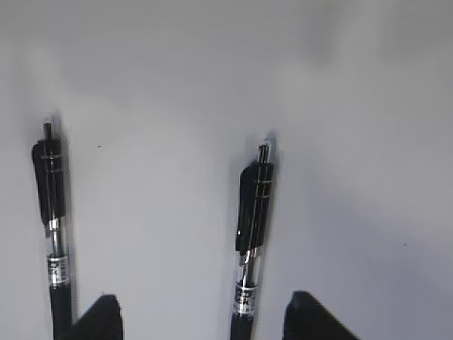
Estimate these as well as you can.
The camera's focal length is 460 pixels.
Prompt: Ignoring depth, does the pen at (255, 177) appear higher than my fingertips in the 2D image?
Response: yes

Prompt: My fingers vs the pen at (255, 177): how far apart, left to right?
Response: 3.0 centimetres to the right

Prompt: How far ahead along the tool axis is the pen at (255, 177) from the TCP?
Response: about 11.2 centimetres

